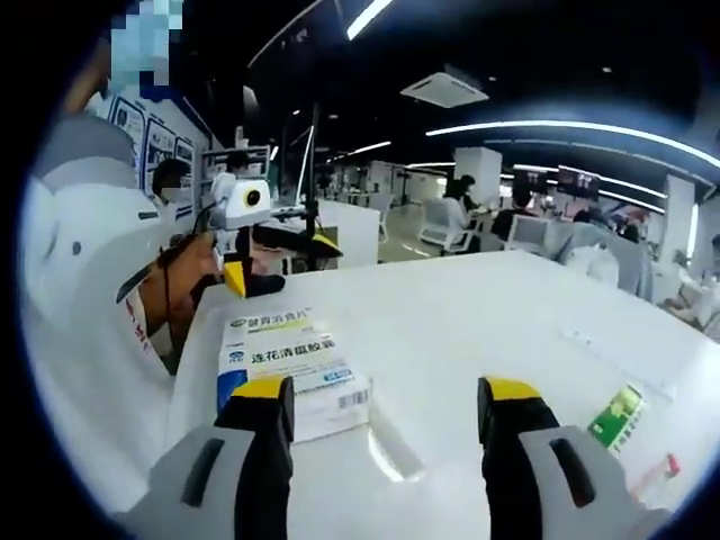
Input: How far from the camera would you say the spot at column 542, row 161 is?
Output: 376 centimetres
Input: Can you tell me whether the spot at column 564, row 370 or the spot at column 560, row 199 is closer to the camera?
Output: The spot at column 564, row 370
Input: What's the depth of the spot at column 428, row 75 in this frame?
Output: 218 centimetres
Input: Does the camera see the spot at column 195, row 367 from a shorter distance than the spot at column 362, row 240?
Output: Yep
